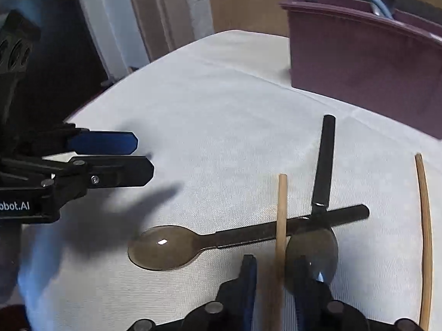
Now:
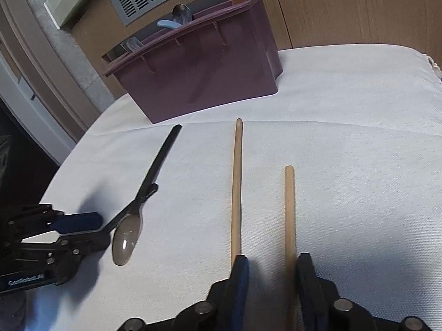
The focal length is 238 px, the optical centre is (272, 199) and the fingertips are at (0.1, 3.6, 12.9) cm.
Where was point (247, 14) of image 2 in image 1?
out of view
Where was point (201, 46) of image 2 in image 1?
[417, 59]
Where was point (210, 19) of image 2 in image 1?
out of view
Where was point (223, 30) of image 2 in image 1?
out of view
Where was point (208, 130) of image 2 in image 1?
[380, 143]
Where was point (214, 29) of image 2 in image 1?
out of view
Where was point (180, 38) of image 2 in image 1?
[406, 37]
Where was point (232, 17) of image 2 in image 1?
out of view
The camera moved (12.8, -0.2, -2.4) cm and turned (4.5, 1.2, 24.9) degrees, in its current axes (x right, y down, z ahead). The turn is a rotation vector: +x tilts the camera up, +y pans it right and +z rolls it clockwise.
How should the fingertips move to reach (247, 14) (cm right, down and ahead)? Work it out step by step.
Same point in image 1: out of view, so can't triangulate
Estimated depth ≈ 15.5 cm
Right of the camera ≈ -2.2 cm
Down from the camera ≈ -15.8 cm
From the fingertips = (right, down, depth) − fingertips = (-2.2, -15.8, 15.5) − (0.1, 3.6, 12.9) = (-2.3, -19.4, 2.6) cm
Is that point where the fingertips would close? no
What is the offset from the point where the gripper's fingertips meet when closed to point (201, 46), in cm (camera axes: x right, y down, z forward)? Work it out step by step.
Same point in image 1: (417, 59)
Lens distortion: too large to triangulate
Estimated depth ≈ 18.3 cm
Right of the camera ≈ -6.7 cm
Down from the camera ≈ -14.5 cm
From the fingertips = (right, down, depth) − fingertips = (-6.7, -14.5, 18.3) − (0.1, 3.6, 12.9) = (-6.8, -18.1, 5.4) cm
Is that point where the fingertips would close? no
